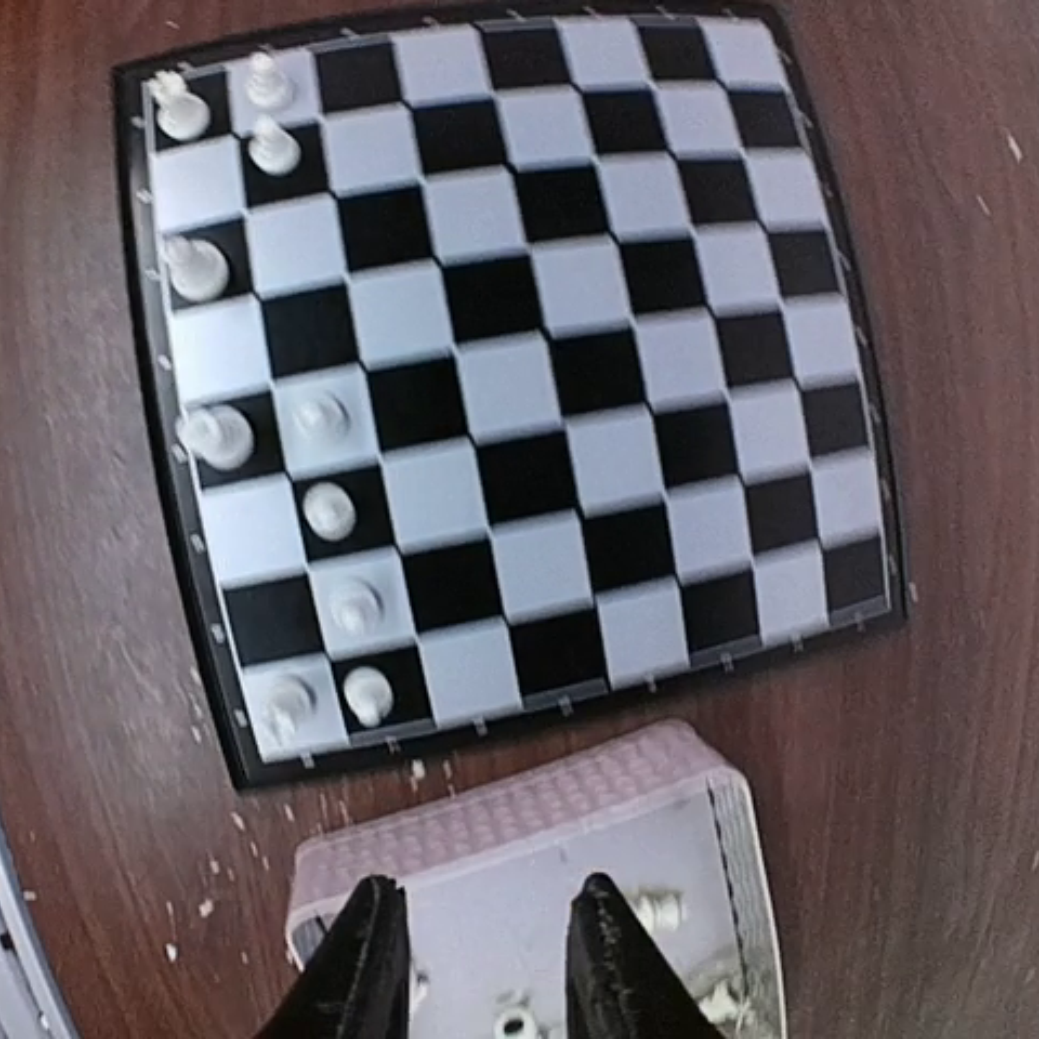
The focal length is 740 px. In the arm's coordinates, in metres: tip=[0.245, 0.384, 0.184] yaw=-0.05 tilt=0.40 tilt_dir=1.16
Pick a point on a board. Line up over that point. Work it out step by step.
Board: pixel (548, 254)
Spot straight below the gripper: (419, 655)
Gap right in the image ≈ 0.048 m
Gap up in the image ≈ 0.139 m
Image right, in the arm's axes = (cos(yaw), sin(yaw)) = (cos(-0.05), sin(-0.05)) = (0.999, -0.050)
Image up, in the arm's axes = (-sin(yaw), cos(yaw)) = (0.050, 0.999)
Move = gap right * image right + gap up * image up = 0.048 * (0.999, -0.050) + 0.139 * (0.050, 0.999) = (0.055, 0.136) m
Goal = tip + move = (0.245, 0.384) + (0.055, 0.136) = (0.300, 0.520) m
Distance to move = sqrt(0.055^2 + 0.136^2) = 0.147 m
Lined up before the move (within 0.02 m)? 0.147 >= 0.02, so no
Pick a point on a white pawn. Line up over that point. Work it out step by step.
White pawn: pixel (185, 117)
Spot straight below the gripper: (419, 655)
Gap right in the image ≈ -0.082 m
Gap up in the image ≈ 0.193 m
Image right, in the arm's axes = (cos(yaw), sin(yaw)) = (cos(-0.05), sin(-0.05)) = (0.999, -0.050)
Image up, in the arm's axes = (-sin(yaw), cos(yaw)) = (0.050, 0.999)
Move = gap right * image right + gap up * image up = -0.082 * (0.999, -0.050) + 0.193 * (0.050, 0.999) = (-0.072, 0.197) m
Goal = tip + move = (0.245, 0.384) + (-0.072, 0.197) = (0.173, 0.581) m
Distance to move = sqrt((-0.072)^2 + 0.197^2) = 0.210 m
Lined up before the move (within 0.02 m)? 0.210 >= 0.02, so no
